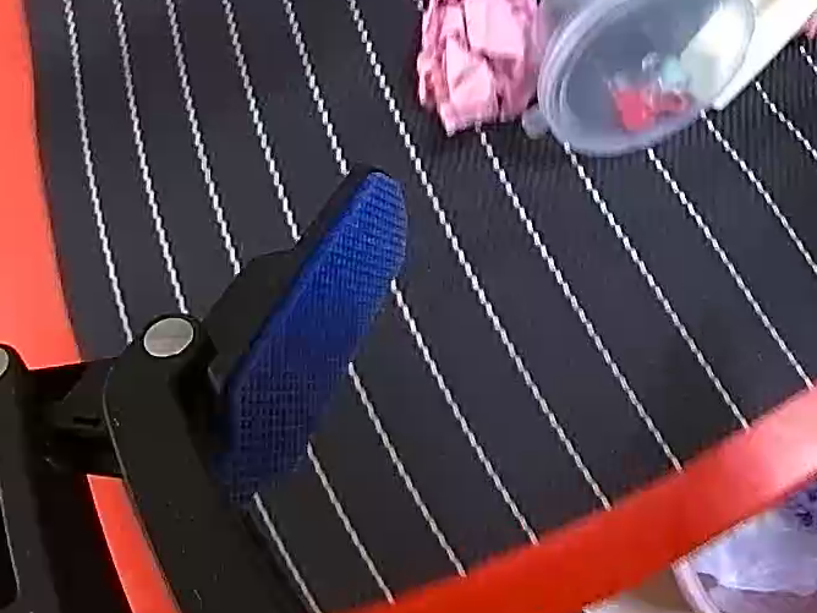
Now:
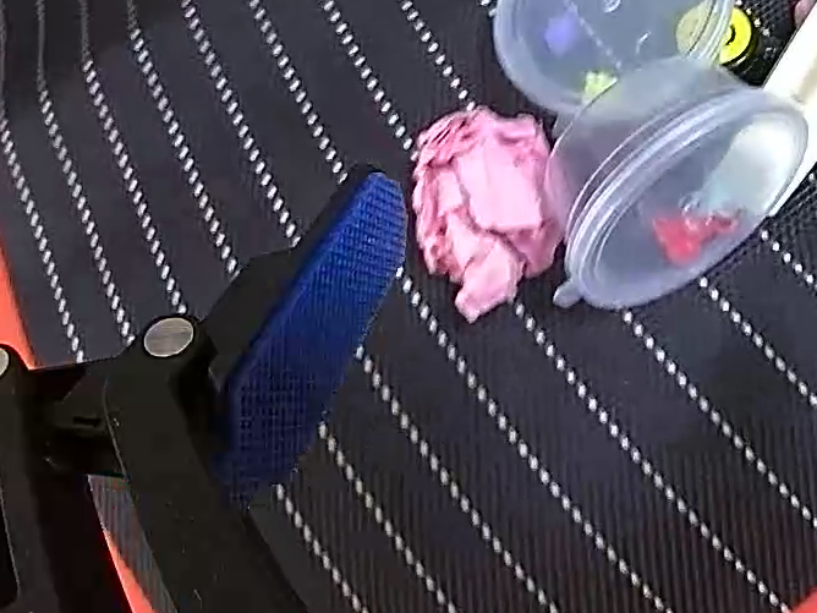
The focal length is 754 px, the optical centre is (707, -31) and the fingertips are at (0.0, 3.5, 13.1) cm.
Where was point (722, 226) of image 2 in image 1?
[673, 104]
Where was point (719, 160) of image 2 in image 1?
[679, 45]
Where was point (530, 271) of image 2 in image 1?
[506, 105]
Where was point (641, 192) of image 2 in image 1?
[606, 27]
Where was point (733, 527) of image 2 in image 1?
[643, 379]
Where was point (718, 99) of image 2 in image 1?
out of view
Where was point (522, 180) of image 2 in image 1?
[514, 24]
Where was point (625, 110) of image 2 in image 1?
out of view
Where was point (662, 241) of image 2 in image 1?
[619, 106]
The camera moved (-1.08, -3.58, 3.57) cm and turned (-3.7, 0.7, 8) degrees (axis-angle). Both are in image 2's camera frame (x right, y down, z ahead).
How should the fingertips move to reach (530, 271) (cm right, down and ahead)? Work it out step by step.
Match in image 1: (506, 105)
Lens distortion: too large to triangulate
Depth ≈ 15.5 cm
Right of the camera ≈ -3.9 cm
Down from the camera ≈ 6.7 cm
Offset = (right, down, depth) - fingertips = (-3.9, 6.7, 15.5) - (0.0, 3.5, 13.1) = (-3.9, 3.2, 2.4) cm
Is that point where the fingertips would close? no
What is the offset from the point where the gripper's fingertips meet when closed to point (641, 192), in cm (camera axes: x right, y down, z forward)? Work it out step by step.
Match in image 1: (606, 27)
Lens distortion: small
With the camera's turn undone = (606, 27) rotated by (3.7, -0.7, -8) degrees = (603, -7)
Disparity in y = -7 - 192 = -199 px
Pixels from centre = -7 - (-31) = 24 px
Depth = (focal length × move down - pixels from centre × move ahead) / disparity = (754 × (-3.58) - 24 × 3.57) / (-199) = (-2699.32 - 85.68) / (-199) = -2785 / (-199) = 14.0 cm
Right of the camera ≈ -1.3 cm
Down from the camera ≈ 4.3 cm
Offset = (right, down, depth) - fingertips = (-1.3, 4.3, 14.0) - (0.0, 3.5, 13.1) = (-1.3, 0.8, 0.9) cm
Is that point where the fingertips would close? maybe
